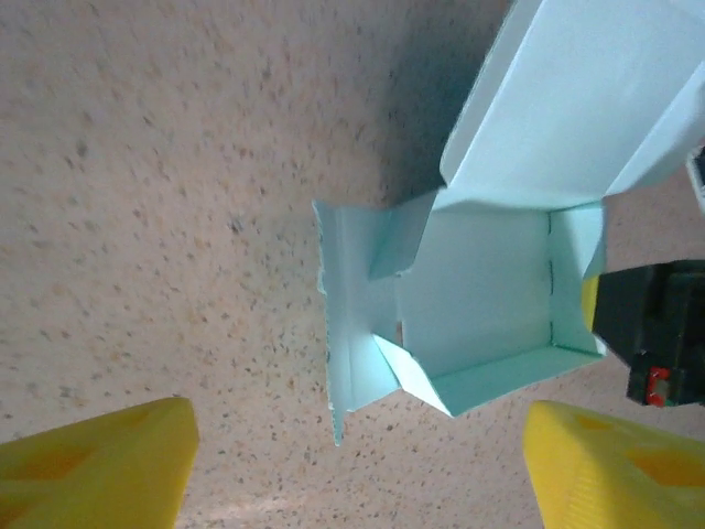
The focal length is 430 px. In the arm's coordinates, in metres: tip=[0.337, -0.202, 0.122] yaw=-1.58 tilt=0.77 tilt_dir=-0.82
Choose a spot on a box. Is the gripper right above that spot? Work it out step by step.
Box: pixel (485, 298)
Where the gripper would land: (212, 348)
Error right in the picture ~ 0.169 m
Error up in the picture ~ 0.018 m
Picture right, in the arm's axes = (cos(yaw), sin(yaw)) = (cos(-1.58), sin(-1.58)) = (-0.009, -1.000)
Picture up, in the arm's axes = (-sin(yaw), cos(yaw)) = (1.000, -0.009)
Move = error right * picture right + error up * picture up = 0.169 * (-0.009, -1.000) + 0.018 * (1.000, -0.009) = (0.016, -0.169) m
Goal = tip + move = (0.337, -0.202) + (0.016, -0.169) = (0.353, -0.371) m
Length of the move = sqrt(0.016**2 + (-0.169)**2) = 0.170 m
Lined up (within 0.02 m)? 0.170 >= 0.02, so no
